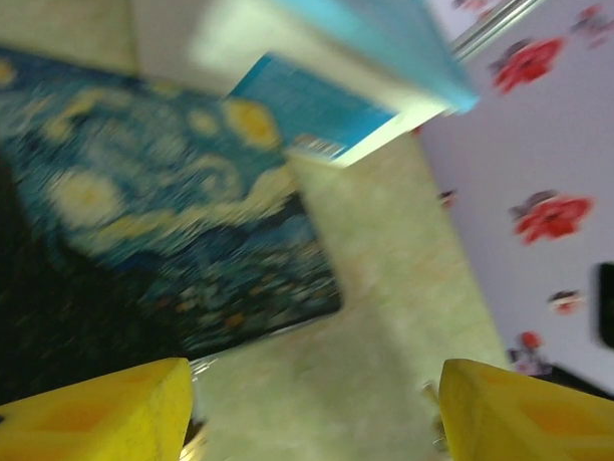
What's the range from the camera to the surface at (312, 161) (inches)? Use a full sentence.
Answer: The distance between the lens and the surface at (312, 161) is 19.3 inches.
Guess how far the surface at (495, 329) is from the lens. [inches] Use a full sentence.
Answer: The estimated depth of the surface at (495, 329) from the camera is 24.8 inches.
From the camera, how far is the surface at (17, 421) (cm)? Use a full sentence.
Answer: The surface at (17, 421) lies at roughly 6.4 centimeters from the camera.
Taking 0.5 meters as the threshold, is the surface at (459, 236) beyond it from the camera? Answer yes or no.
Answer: Yes.
